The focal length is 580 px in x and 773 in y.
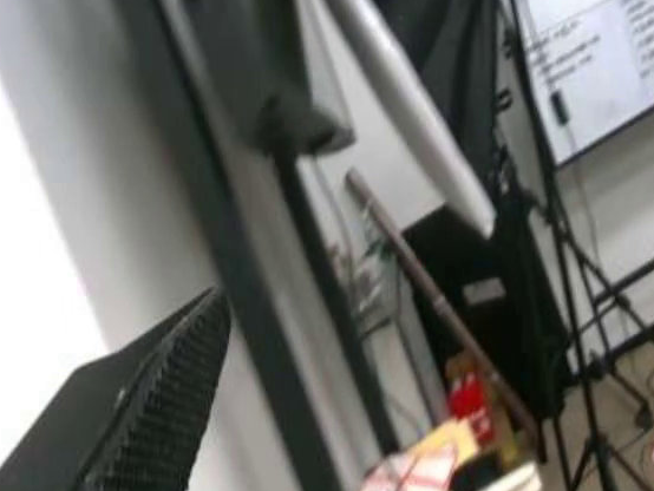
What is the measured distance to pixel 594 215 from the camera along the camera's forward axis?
2256mm

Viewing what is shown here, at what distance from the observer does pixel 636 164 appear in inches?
87.23

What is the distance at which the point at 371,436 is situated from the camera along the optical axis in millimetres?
1162

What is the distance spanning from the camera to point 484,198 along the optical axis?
0.977 m

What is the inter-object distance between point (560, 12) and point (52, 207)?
1.978 meters

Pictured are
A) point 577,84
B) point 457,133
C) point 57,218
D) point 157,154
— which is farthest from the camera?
point 577,84

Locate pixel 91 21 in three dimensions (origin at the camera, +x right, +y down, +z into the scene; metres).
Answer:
(-0.266, -0.193, 0.702)

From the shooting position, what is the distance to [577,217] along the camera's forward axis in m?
2.274

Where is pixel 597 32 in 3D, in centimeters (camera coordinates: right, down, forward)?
(101.7, -60.3, 202.5)

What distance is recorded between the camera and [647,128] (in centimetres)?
219.2

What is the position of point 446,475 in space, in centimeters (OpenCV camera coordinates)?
(21.1, 30.1, 98.8)

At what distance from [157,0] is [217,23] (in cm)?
15.7

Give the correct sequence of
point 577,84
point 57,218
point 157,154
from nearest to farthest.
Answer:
point 57,218 < point 157,154 < point 577,84

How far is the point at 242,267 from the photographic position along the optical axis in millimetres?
634

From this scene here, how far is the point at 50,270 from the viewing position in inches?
20.77

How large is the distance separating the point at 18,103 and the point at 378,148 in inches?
78.44

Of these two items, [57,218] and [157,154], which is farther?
[157,154]

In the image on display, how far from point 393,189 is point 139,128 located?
1816 mm

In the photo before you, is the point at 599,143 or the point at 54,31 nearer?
the point at 54,31

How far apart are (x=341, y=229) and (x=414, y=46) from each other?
56.62 inches

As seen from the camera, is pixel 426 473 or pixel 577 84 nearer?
pixel 426 473

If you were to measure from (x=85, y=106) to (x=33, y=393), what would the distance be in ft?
0.736

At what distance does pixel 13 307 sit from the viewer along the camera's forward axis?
532mm
